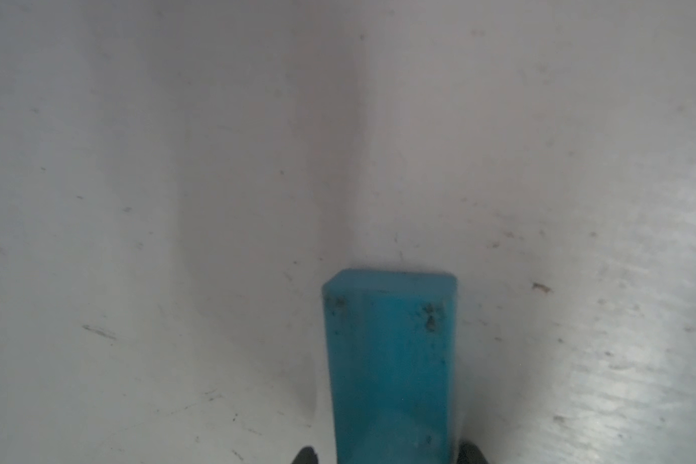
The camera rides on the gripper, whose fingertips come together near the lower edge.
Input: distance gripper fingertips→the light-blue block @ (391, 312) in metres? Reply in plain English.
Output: It measures 0.050 meters.
